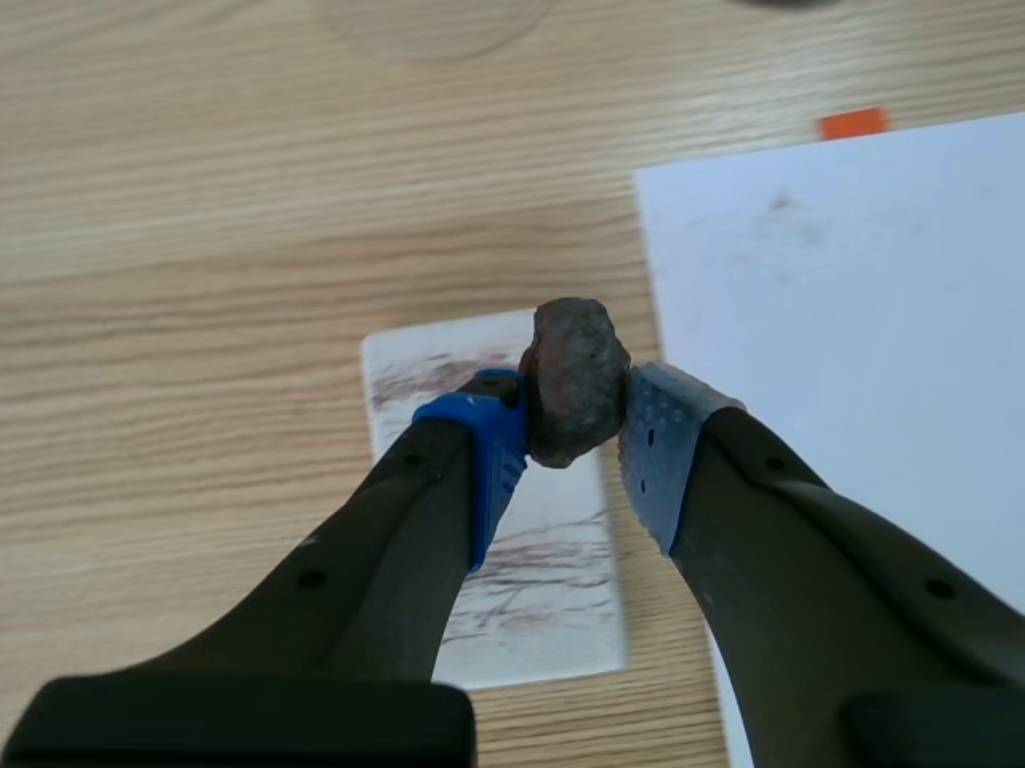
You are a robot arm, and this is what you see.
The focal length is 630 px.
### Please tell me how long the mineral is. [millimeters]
35 millimeters

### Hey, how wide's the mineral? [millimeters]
21 millimeters

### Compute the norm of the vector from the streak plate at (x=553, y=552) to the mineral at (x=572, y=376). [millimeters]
60 millimeters

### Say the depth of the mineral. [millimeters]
126 millimeters

